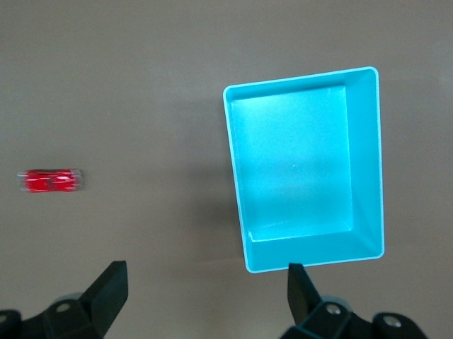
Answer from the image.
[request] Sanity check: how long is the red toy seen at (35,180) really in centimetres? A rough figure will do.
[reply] about 13cm
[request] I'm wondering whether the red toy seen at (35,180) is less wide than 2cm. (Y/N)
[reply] N
